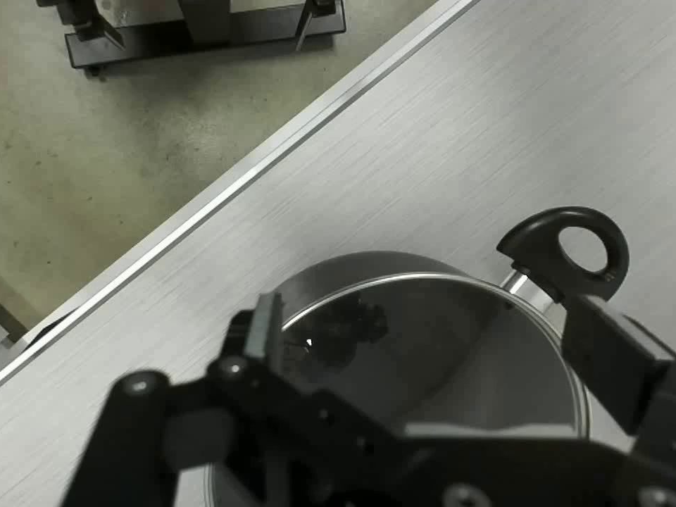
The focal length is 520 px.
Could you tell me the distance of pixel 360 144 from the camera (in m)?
0.388

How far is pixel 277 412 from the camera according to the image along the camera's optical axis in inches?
3.68

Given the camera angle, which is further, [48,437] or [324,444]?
[48,437]

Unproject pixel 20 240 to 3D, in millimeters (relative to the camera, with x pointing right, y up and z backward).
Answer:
(-779, 32, -1253)

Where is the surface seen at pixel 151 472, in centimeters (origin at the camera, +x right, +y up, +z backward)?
(-3.1, -3.6, -8.4)

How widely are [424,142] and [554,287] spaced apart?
14.2 cm

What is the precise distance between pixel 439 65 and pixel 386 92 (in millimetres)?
45

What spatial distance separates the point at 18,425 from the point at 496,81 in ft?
1.462

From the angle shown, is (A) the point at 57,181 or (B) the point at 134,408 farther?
(A) the point at 57,181

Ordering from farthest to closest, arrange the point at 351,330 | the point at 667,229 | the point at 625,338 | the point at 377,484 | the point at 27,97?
the point at 27,97, the point at 667,229, the point at 351,330, the point at 625,338, the point at 377,484

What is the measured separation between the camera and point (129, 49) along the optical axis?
1.134 meters

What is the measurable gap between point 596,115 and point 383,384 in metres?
0.271

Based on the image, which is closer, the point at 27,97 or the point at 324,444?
the point at 324,444

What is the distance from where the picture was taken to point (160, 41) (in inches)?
45.04

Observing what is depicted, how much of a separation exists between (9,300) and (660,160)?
1386 millimetres

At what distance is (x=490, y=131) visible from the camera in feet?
1.323

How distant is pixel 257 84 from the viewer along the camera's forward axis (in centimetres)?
126.6

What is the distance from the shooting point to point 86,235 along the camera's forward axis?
127.2 centimetres

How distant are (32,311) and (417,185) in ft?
4.048

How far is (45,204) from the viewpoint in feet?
4.083

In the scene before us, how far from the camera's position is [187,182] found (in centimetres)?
128.5

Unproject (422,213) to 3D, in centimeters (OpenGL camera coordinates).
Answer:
(6.6, 3.1, -40.7)

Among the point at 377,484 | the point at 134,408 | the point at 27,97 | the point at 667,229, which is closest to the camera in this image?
the point at 377,484
